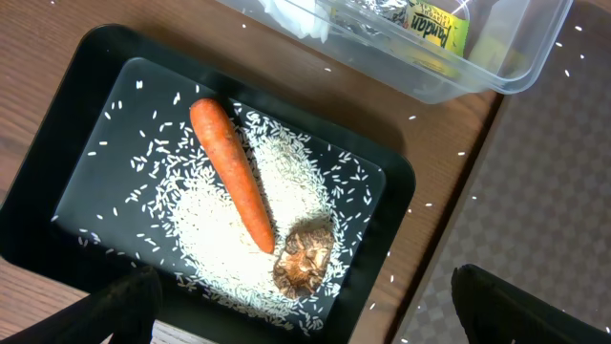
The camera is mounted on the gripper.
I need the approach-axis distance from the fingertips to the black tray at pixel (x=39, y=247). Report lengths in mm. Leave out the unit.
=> 119
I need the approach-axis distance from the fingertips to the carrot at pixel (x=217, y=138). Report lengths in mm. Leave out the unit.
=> 156
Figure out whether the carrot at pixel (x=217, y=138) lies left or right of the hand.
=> left
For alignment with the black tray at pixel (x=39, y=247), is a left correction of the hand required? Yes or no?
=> yes
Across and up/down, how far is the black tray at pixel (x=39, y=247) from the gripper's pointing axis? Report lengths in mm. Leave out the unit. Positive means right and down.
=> [-210, 87]
